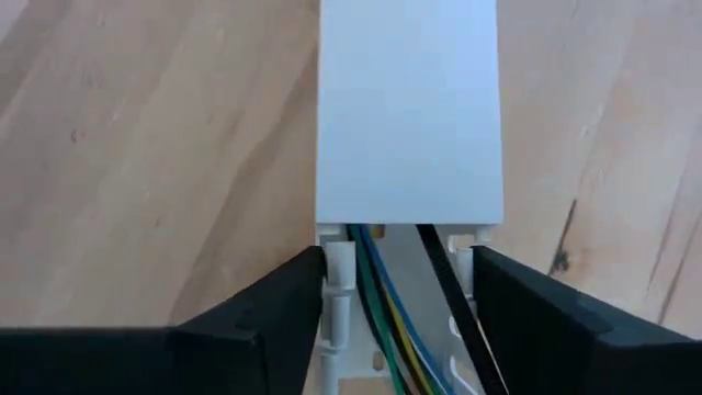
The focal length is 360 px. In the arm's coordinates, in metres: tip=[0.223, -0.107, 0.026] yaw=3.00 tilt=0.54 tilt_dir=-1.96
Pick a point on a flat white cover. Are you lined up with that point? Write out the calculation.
Flat white cover: at (408, 110)
Spot straight below the gripper: (378, 263)
Error right in the image ≈ 0.001 m
Error up in the image ≈ 0.041 m
Image right, in the arm's axes = (cos(yaw), sin(yaw)) = (cos(3.00), sin(3.00)) = (-0.990, 0.141)
Image up, in the arm's axes = (-sin(yaw), cos(yaw)) = (-0.141, -0.990)
Move = error right · image right + error up · image up = 0.001 · (-0.990, 0.141) + 0.041 · (-0.141, -0.990) = (-0.007, -0.040) m
Target = tip + move = (0.223, -0.107) + (-0.007, -0.040) = (0.216, -0.147) m
Length of the move = √((-0.007)² + (-0.040)²) = 0.041 m
Lined up (within 0.02 m)? 0.041 ≥ 0.02, so no
